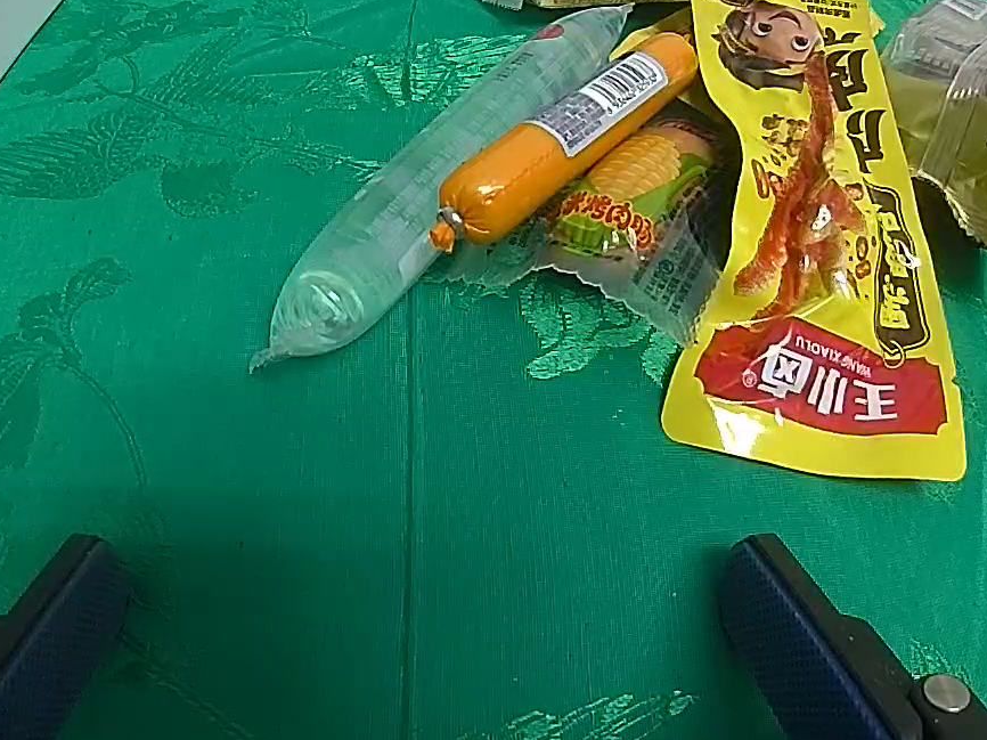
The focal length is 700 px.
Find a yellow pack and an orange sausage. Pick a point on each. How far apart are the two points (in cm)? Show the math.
Yellow pack: at (817, 362), depth: about 12.6 cm
Orange sausage: at (513, 176), depth: about 13.1 cm
Offset across the image: about 7.2 cm
Depth offset = 13.1 - 12.6 = 0.5 cm
Total distance = sqrt(offset across the image^2 + depth offset^2) = sqrt(7.2^2 + 0.5^2) = 7.2 cm
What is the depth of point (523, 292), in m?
0.15
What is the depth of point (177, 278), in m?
0.15
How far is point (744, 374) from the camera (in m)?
0.13
